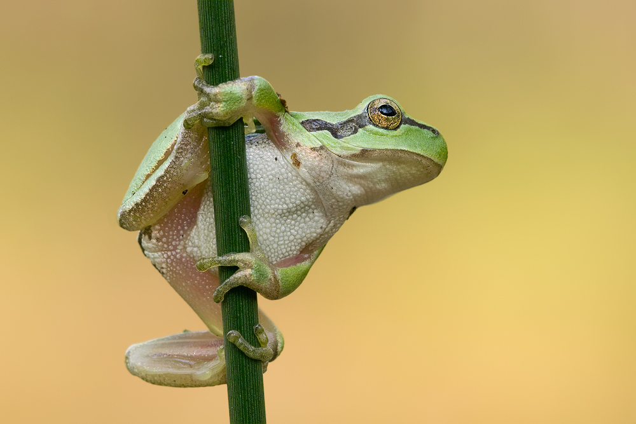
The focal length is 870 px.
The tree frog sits 11 cm from the camera.
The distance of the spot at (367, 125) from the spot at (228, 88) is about 2 cm.
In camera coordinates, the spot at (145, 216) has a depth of 11 cm.
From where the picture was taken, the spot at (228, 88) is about 10 cm away.
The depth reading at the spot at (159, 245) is 12 cm.
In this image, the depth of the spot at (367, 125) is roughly 11 cm.
